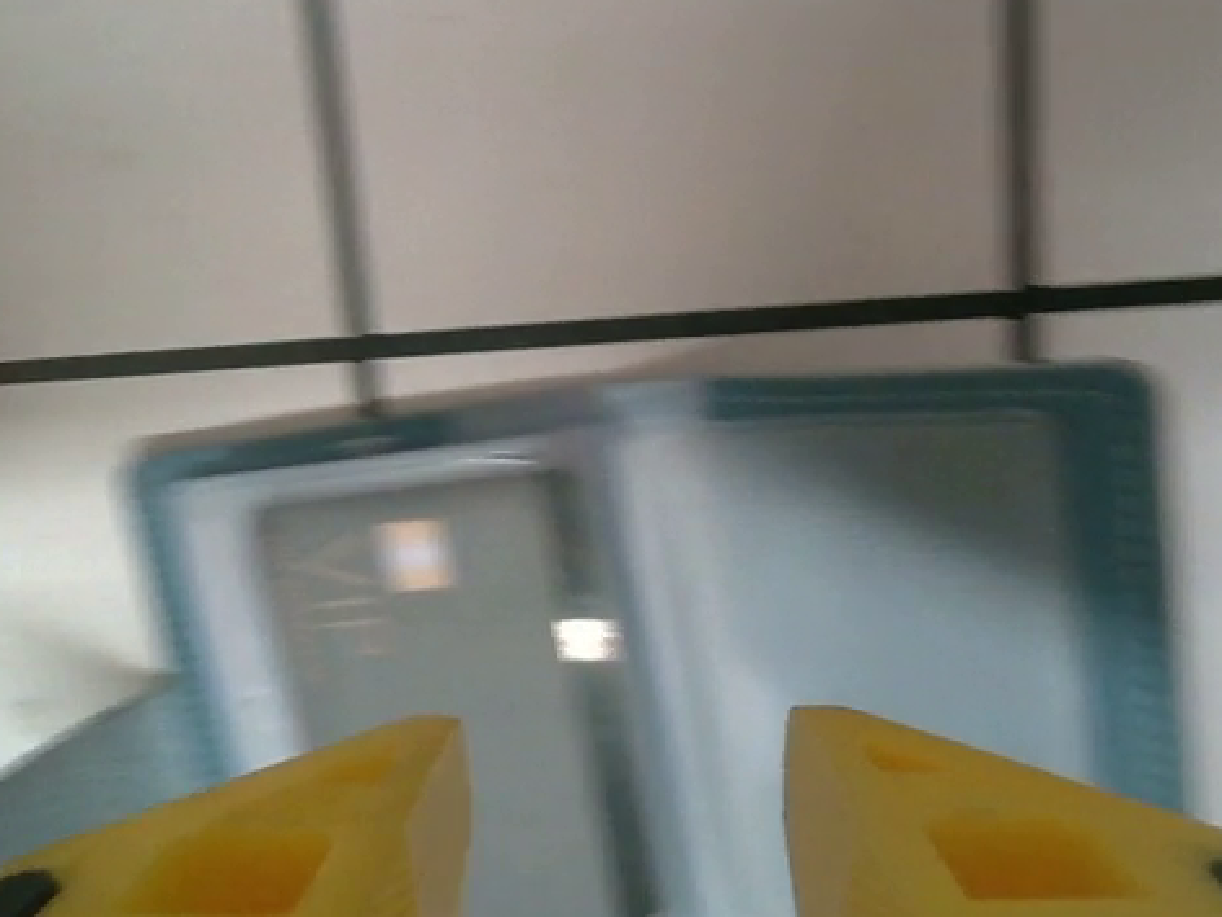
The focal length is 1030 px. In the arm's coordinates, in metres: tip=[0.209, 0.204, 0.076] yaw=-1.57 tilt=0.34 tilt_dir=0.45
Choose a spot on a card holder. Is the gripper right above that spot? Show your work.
Card holder: pixel (889, 534)
Where the gripper would land: (687, 539)
Error right in the image ~ 0.030 m
Error up in the image ~ 0.002 m
Image right, in the arm's axes = (cos(yaw), sin(yaw)) = (cos(-1.57), sin(-1.57)) = (0.001, -1.000)
Image up, in the arm's axes = (-sin(yaw), cos(yaw)) = (1.000, 0.001)
Move = error right * image right + error up * image up = 0.030 * (0.001, -1.000) + 0.002 * (1.000, 0.001) = (0.002, -0.030) m
Target = tip + move = (0.209, 0.204) + (0.002, -0.030) = (0.211, 0.174) m
Length of the move = sqrt(0.002**2 + (-0.030)**2) = 0.030 m
Lined up (within 0.02 m)? 0.030 >= 0.02, so no
